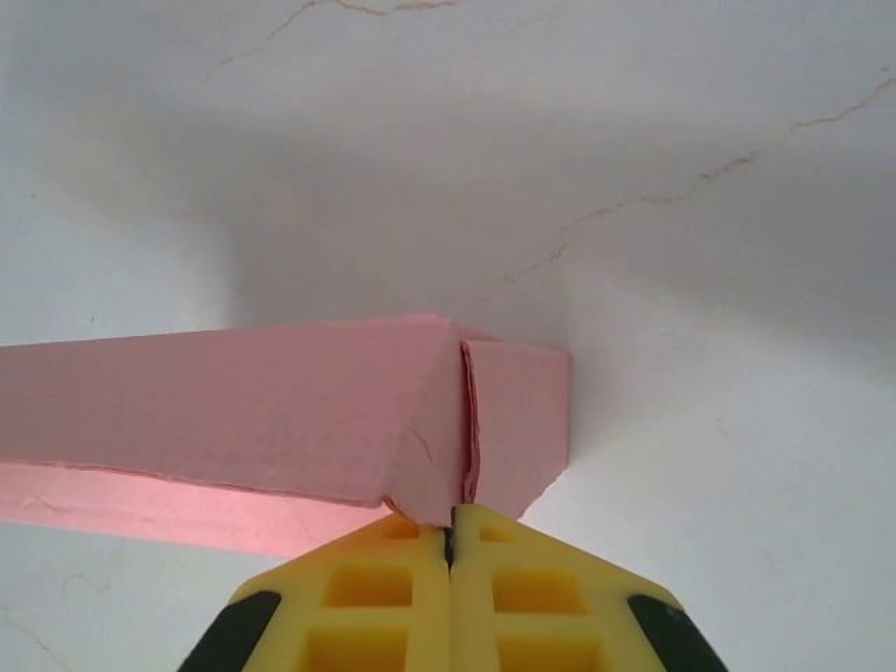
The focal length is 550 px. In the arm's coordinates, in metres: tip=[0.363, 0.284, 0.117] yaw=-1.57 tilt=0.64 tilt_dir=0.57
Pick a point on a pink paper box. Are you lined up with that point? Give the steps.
Pink paper box: pixel (272, 440)
Where the gripper would land if lowered vertically: (514, 487)
Error right in the image: about -0.023 m
Error up in the image: about 0.017 m
Image right, in the arm's axes = (cos(yaw), sin(yaw)) = (cos(-1.57), sin(-1.57)) = (0.001, -1.000)
Image up, in the arm's axes = (-sin(yaw), cos(yaw)) = (1.000, 0.001)
Move = error right * image right + error up * image up = -0.023 * (0.001, -1.000) + 0.017 * (1.000, 0.001) = (0.017, 0.023) m
Goal = tip + move = (0.363, 0.284) + (0.017, 0.023) = (0.380, 0.307) m
Distance to move = sqrt(0.017^2 + 0.023^2) = 0.029 m
Lined up (within 0.02 m)? 0.029 >= 0.02, so no
